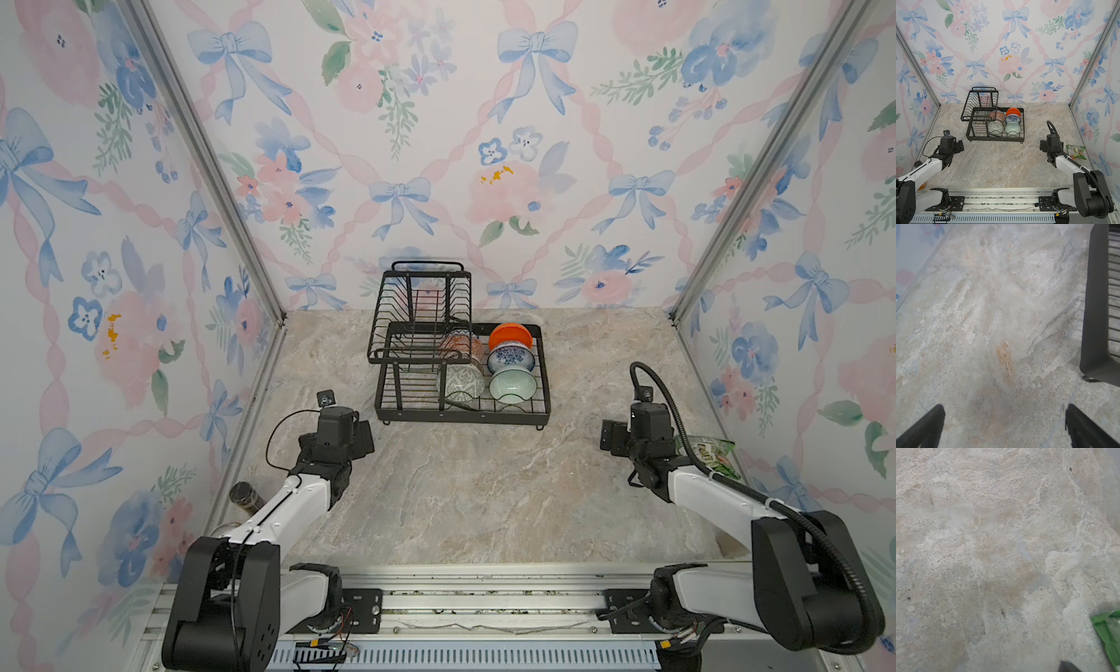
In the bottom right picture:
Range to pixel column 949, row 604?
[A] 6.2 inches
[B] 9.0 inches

[A] 6.2 inches

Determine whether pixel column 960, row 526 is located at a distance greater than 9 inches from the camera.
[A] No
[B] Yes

[A] No

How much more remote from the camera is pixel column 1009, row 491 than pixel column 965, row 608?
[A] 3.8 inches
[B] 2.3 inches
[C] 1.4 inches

[B] 2.3 inches

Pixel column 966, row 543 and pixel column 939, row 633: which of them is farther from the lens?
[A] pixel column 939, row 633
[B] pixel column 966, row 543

[B] pixel column 966, row 543

